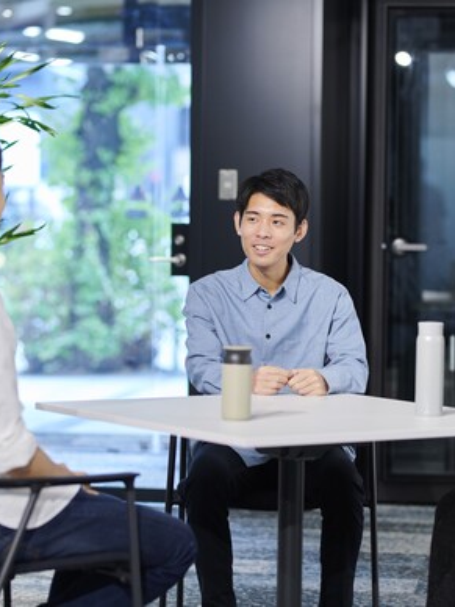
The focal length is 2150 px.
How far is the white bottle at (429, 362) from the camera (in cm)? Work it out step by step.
Edges: (431, 320), (428, 415)
Actual span ≈ 22.4 cm
Span in pixels = √((431 − 428)² + (415 − 320)²) = 95 px
Distance = focal length × actual span / span in pixels = 2150 × 22.4 / 95 = 506.9 cm
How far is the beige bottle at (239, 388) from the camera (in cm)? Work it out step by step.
Edges: (238, 346), (236, 421)
Actual span ≈ 17.2 cm
Span in pixels = √((238 − 236)² + (421 − 346)²) = 75 px
Distance = focal length × actual span / span in pixels = 2150 × 17.2 / 75 = 493.1 cm
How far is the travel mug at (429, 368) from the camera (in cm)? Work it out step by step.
Edges: (430, 320), (428, 416)
Actual span ≈ 22.5 cm
Span in pixels = √((430 − 428)² + (416 − 320)²) = 96 px
Distance = focal length × actual span / span in pixels = 2150 × 22.5 / 96 = 503.9 cm
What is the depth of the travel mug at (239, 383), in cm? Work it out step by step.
Edges: (238, 346), (236, 421)
Actual span ≈ 17.2 cm
Span in pixels = √((238 − 236)² + (421 − 346)²) = 75 px
Distance = focal length × actual span / span in pixels = 2150 × 17.2 / 75 = 493.1 cm
